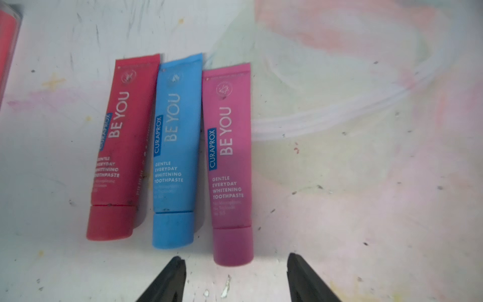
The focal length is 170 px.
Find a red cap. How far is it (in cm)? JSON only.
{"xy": [111, 219], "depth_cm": 12.0}
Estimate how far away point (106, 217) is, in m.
0.12
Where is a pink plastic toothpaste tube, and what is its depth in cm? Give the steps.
Location: (227, 98)
Endpoints: (226, 67), (229, 266)
Size in the image = √((229 − 226)² + (266 − 67)²) = 199 px
Real size ≈ 14.9 cm
Distance = focal length × real size ÷ size in the image = 170 × 14.9 ÷ 199 = 12.7 cm
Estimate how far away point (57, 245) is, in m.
0.14
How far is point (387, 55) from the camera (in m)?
0.15
